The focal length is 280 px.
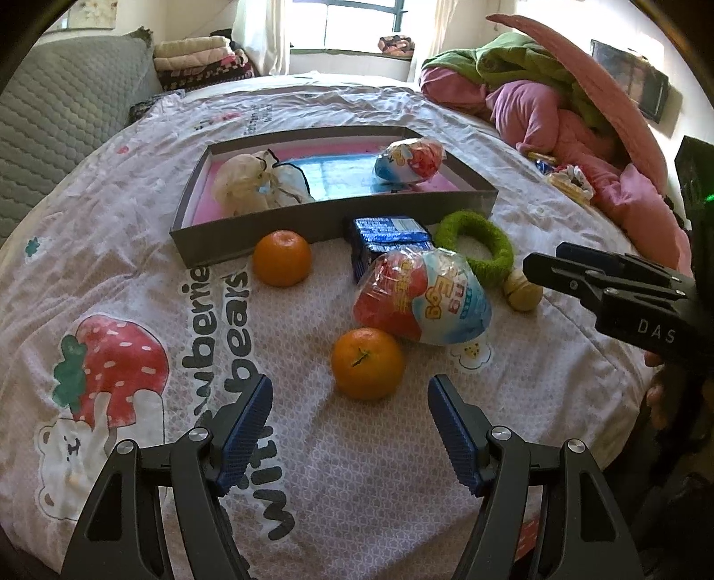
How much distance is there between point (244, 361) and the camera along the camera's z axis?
145mm

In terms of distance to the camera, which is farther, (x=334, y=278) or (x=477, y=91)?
(x=477, y=91)

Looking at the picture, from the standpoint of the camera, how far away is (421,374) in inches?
5.93

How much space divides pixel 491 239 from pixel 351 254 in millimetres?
120

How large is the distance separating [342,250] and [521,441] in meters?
0.18

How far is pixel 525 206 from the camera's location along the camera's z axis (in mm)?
301

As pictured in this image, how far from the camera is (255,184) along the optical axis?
202 millimetres

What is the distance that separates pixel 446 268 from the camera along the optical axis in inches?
5.28

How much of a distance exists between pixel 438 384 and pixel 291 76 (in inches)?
66.62

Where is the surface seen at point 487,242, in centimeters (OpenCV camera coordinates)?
(11.6, -5.6, 21.4)

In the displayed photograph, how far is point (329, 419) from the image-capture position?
13.2cm

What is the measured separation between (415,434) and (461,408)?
0.05 metres

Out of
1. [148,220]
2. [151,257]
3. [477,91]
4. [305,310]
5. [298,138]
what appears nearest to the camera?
[305,310]

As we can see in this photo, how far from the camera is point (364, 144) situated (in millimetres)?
362

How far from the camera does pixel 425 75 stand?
74.2 centimetres

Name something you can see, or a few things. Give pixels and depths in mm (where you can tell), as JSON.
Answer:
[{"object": "walnut", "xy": [523, 290], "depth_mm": 169}, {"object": "wrapped toy egg", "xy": [411, 161], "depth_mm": 241}, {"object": "green fuzzy ring", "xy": [475, 246]}, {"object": "cream pouch", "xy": [250, 181], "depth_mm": 198}, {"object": "blue packet", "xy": [388, 239], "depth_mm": 180}, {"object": "bed sheet", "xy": [313, 469], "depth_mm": 113}]

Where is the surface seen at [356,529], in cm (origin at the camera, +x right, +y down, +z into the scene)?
(0.2, 10.1, 9.4)

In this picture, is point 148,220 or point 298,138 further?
point 298,138
